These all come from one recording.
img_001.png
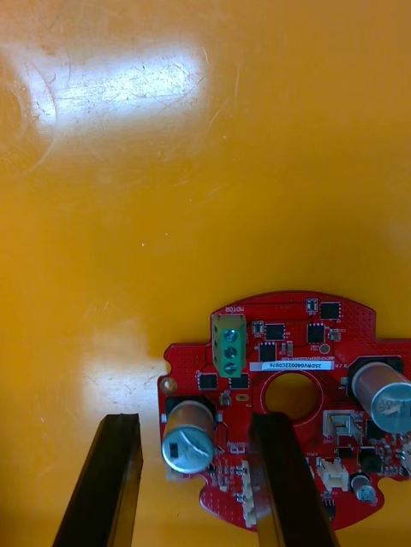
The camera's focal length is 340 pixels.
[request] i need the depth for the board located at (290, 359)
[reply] 113 millimetres
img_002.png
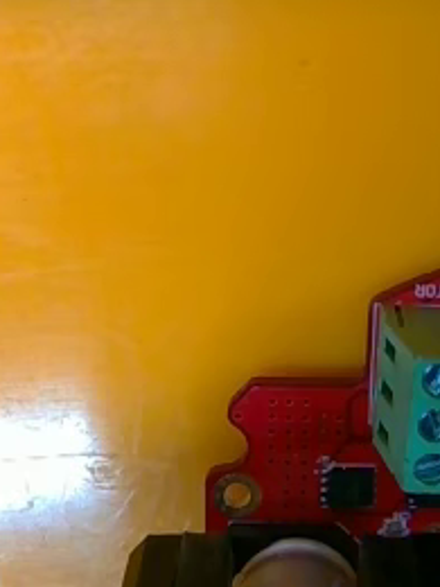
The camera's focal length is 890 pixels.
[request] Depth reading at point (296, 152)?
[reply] 105 millimetres
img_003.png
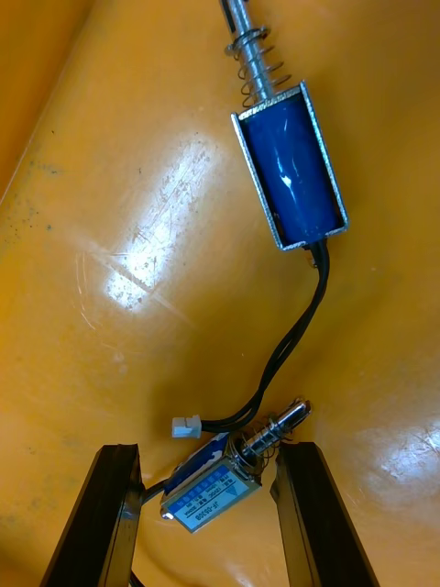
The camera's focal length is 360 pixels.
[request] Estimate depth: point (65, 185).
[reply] 97 millimetres
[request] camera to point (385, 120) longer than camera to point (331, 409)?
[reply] No
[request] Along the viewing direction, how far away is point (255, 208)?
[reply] 89 millimetres
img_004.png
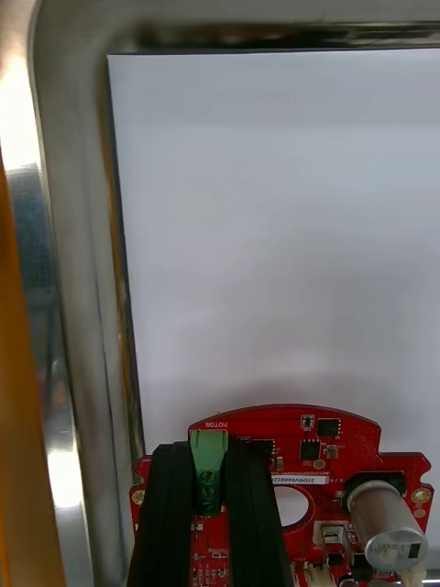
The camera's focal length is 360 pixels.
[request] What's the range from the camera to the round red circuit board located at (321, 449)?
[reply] 111 millimetres
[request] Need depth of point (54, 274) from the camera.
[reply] 100 millimetres
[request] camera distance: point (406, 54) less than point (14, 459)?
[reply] Yes
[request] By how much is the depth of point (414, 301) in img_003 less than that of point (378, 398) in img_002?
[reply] 25 millimetres
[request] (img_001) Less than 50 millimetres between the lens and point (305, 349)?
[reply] No
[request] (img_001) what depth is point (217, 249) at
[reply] 108 millimetres
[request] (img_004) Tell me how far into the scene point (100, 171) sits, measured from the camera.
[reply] 116 millimetres
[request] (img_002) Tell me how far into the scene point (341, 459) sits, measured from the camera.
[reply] 120 millimetres
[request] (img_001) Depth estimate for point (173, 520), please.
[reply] 144 millimetres
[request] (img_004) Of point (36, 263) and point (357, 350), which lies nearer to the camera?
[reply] Point (36, 263)
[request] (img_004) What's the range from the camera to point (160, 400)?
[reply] 138 millimetres
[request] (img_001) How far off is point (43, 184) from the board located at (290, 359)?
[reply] 99 millimetres
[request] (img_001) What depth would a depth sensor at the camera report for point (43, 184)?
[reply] 106 millimetres
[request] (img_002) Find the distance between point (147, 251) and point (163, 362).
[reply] 16 millimetres
